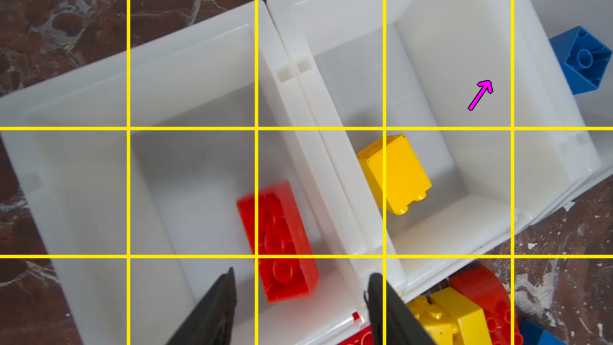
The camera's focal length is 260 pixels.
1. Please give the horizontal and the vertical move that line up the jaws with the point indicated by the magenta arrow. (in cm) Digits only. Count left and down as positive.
[-11.4, -4.9]
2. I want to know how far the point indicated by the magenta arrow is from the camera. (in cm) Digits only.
15.3
